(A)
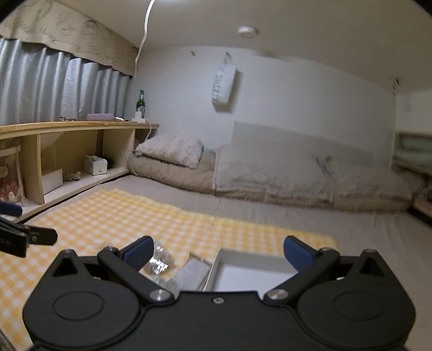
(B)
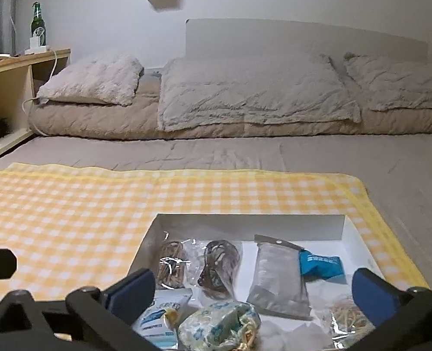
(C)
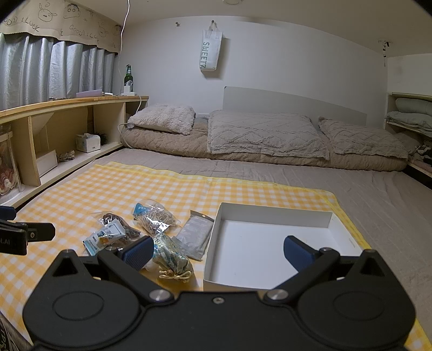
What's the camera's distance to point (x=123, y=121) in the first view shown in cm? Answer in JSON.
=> {"answer_cm": 96.3}
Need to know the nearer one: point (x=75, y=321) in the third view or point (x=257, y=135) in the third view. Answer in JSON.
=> {"answer": "point (x=75, y=321) in the third view"}
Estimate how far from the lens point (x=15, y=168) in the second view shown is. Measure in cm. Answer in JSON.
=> {"answer_cm": 81.1}
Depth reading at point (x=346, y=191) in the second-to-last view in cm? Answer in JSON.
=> {"answer_cm": 66.9}
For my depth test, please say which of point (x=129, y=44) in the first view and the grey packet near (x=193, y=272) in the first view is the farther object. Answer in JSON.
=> {"answer": "point (x=129, y=44) in the first view"}
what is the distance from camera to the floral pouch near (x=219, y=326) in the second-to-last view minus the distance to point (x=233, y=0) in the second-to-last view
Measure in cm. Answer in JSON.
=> {"answer_cm": -93.3}
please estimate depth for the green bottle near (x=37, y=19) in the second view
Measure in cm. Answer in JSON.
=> {"answer_cm": 121.1}
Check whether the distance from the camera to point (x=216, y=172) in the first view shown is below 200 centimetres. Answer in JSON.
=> {"answer": true}
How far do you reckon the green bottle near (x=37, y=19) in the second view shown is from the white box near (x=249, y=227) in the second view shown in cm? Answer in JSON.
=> {"answer_cm": 139.9}
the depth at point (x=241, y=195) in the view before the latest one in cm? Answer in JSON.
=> {"answer_cm": 68.0}
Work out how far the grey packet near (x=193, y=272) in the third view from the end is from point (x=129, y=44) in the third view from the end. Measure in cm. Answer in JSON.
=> {"answer_cm": 158.5}
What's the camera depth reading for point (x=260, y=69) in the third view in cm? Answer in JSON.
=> {"answer_cm": 120.1}
